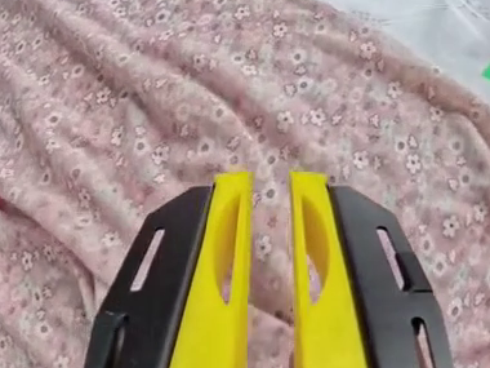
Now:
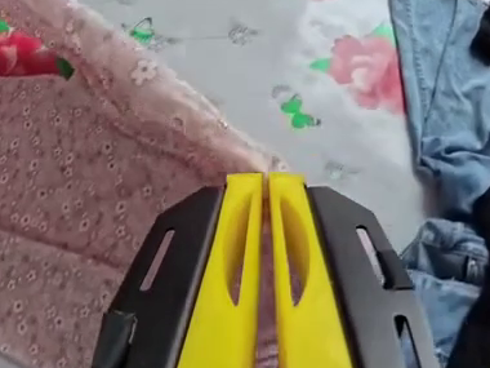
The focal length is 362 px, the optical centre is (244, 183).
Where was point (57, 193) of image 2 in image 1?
out of view
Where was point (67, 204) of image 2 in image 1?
out of view
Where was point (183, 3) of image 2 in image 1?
out of view
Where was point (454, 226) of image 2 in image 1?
out of view
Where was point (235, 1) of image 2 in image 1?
out of view
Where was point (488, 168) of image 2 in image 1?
out of view
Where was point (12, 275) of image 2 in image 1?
out of view
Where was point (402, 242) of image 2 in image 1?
out of view
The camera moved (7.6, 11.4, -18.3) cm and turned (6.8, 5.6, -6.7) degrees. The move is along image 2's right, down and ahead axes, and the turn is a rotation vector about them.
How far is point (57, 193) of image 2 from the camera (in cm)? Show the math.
In image 1: out of view, so can't triangulate
Estimated depth ≈ 35.3 cm
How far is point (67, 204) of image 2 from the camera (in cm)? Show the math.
In image 1: out of view, so can't triangulate
Estimated depth ≈ 35.0 cm
